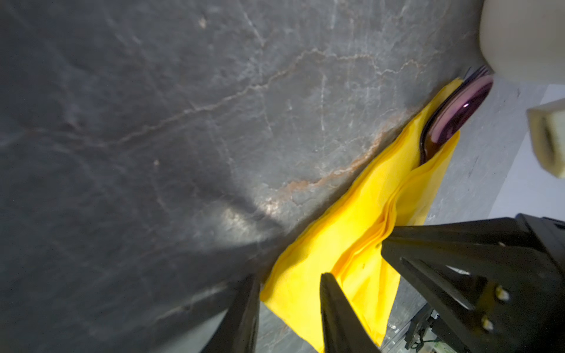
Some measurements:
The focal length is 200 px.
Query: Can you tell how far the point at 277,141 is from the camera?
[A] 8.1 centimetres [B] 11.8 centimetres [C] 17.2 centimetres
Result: A
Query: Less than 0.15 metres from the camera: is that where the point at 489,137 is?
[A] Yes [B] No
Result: B
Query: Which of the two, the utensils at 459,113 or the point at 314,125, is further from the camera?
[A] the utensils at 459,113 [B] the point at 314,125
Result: A
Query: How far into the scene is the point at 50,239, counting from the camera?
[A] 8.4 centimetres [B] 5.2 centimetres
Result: B
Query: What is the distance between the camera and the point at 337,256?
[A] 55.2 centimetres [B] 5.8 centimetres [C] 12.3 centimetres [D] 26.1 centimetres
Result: C
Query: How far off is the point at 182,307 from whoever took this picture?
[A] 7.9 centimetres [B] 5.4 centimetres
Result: A
